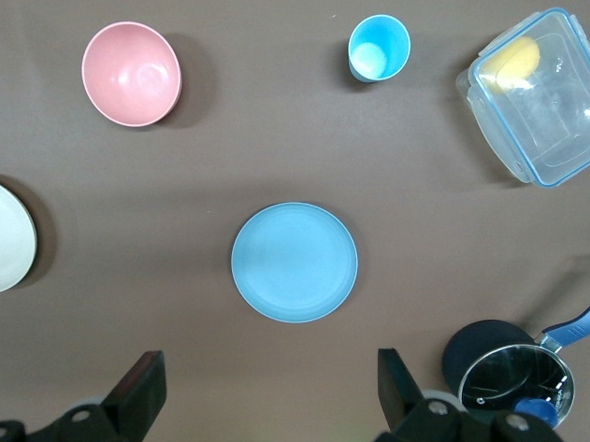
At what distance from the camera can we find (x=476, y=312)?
23.85 inches

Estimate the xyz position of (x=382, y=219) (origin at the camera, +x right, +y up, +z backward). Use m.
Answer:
(0.141, 0.003, -0.579)

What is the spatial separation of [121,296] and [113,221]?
13.2 centimetres

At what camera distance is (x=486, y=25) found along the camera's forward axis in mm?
517

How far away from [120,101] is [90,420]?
529 mm

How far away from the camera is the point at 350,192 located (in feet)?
1.878

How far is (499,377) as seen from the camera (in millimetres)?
602

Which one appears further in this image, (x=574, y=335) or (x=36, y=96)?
(x=36, y=96)

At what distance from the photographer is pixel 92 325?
633mm

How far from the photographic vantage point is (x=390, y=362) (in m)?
0.133

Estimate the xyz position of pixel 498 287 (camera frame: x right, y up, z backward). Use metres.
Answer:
(0.339, -0.111, -0.595)

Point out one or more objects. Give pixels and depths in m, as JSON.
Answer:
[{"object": "blue plate", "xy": [293, 262], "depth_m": 0.596}]

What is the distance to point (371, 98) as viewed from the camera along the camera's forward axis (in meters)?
0.542

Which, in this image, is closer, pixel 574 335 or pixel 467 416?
pixel 467 416

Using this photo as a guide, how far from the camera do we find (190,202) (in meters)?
0.583

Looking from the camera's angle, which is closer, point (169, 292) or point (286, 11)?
point (286, 11)

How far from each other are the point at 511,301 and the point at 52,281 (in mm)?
781

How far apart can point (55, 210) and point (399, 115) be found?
572 millimetres
